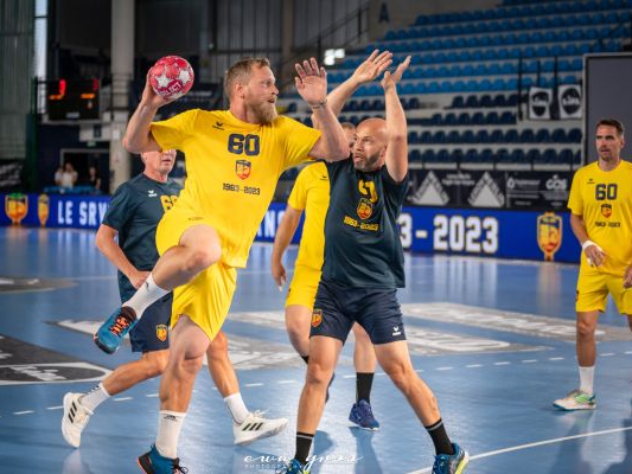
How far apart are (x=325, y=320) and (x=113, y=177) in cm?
3057

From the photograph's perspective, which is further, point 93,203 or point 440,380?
point 93,203

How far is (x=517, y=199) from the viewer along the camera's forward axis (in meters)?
24.1

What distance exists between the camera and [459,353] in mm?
11344

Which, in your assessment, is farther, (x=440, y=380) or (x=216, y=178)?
(x=440, y=380)

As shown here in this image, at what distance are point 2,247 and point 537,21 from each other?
1551 centimetres

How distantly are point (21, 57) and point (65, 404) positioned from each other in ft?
115

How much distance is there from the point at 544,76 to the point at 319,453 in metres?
22.5

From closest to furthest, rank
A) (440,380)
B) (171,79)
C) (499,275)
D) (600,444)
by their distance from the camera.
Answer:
(171,79)
(600,444)
(440,380)
(499,275)

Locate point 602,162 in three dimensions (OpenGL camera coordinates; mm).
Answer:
(2190, 566, -8852)

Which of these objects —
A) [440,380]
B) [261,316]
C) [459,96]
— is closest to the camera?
[440,380]

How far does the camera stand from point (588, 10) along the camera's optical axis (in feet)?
100

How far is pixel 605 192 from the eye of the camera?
884 cm

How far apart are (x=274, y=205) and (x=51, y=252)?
5811mm

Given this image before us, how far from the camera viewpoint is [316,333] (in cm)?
641

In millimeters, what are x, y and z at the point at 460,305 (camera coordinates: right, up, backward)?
(1907, -899, -15271)

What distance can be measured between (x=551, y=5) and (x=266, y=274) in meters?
16.0

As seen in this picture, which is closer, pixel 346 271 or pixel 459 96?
pixel 346 271

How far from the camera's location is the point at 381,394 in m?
9.26

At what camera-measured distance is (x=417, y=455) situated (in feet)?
23.7

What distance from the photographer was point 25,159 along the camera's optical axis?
37.6 m

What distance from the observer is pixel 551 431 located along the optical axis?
26.1 ft

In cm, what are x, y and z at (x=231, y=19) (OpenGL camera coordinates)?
(-301, 778, -4134)
